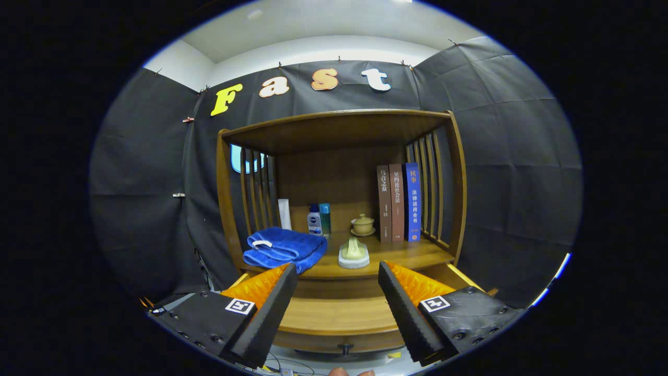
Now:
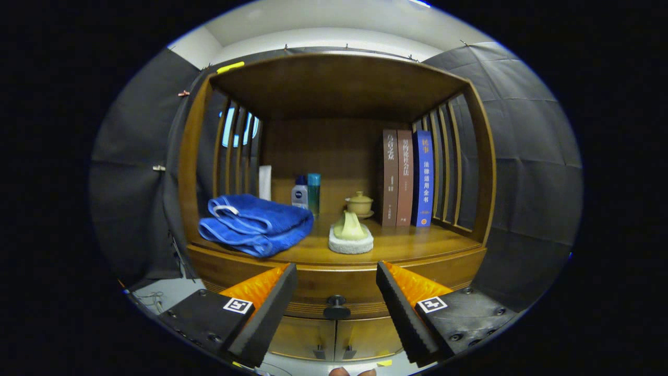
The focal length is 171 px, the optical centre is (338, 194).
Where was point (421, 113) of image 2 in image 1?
[412, 139]
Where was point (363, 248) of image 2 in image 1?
[362, 264]
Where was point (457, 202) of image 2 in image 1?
[439, 223]
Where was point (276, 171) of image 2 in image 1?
[292, 200]
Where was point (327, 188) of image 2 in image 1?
[335, 211]
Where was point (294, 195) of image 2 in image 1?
[309, 220]
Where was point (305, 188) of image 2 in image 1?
[317, 214]
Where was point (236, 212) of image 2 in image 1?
[270, 245]
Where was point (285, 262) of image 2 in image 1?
[311, 277]
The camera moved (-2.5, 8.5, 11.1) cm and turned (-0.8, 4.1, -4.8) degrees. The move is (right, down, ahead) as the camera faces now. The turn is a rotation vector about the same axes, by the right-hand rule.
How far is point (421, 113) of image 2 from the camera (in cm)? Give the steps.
In image 1: (412, 139)
Lens distortion: too large to triangulate
Depth: about 42.7 cm
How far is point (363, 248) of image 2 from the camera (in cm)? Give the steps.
In image 1: (362, 264)
Lens distortion: too large to triangulate
Depth: about 24.6 cm
